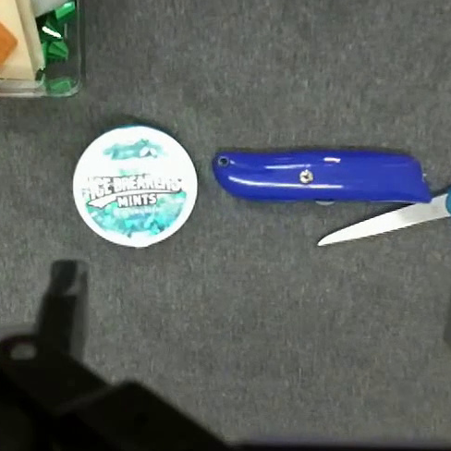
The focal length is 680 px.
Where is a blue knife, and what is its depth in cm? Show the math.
Position in the image: (319, 174)
Edges: (215, 175), (423, 176)
Apparent size = √((423 - 215)² + (176 - 175)²) = 208 px
Real size ≈ 13.2 cm
Distance from the camera = focal length · real size / apparent size = 680 · 13.2 / 208 = 43.2 cm
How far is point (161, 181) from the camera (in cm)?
42.7
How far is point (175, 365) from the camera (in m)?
0.487
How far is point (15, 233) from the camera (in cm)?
45.5
